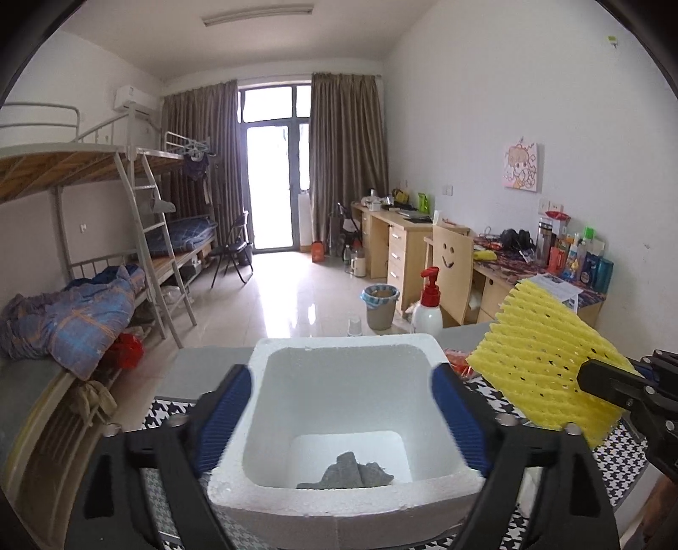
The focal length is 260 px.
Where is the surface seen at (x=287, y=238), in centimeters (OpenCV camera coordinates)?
(-80.7, -84.3, 383.1)

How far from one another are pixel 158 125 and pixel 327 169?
2.724 metres

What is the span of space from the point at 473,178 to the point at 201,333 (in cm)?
243.9

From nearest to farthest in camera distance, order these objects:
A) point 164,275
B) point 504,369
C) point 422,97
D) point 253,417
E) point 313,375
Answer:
point 504,369 → point 253,417 → point 313,375 → point 164,275 → point 422,97

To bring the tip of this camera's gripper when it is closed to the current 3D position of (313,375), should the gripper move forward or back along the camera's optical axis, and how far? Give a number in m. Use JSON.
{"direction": "forward", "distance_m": 0.117}

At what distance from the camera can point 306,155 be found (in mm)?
3373

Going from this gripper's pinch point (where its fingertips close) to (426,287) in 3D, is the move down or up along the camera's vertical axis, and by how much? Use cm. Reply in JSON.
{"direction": "up", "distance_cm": 4.4}

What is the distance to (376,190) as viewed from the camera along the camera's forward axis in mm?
3517

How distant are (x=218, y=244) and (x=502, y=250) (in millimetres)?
3363

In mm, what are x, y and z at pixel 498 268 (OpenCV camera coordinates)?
(658, -110, 947)

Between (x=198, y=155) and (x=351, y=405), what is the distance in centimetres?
296.7

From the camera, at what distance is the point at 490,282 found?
0.949 m

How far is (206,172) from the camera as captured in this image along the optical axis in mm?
2575

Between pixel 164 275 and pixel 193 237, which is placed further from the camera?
pixel 193 237

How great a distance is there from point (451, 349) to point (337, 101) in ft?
12.346

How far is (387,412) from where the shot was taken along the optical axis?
27.0cm

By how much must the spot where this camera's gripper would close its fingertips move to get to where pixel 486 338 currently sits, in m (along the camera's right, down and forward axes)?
(0.086, -0.009, 0.005)

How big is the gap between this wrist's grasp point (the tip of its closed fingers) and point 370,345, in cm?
11.4

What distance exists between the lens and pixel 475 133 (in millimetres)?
1501

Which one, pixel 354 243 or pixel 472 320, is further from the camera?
pixel 354 243

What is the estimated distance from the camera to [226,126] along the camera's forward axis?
2.806 m

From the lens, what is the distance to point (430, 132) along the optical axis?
2131mm

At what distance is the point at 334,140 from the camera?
3169mm

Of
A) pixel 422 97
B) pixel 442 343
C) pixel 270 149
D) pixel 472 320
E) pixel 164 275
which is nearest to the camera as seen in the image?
pixel 442 343

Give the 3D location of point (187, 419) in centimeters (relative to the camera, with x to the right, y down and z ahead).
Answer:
(-5.2, 4.2, 7.0)

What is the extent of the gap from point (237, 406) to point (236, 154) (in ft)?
12.472
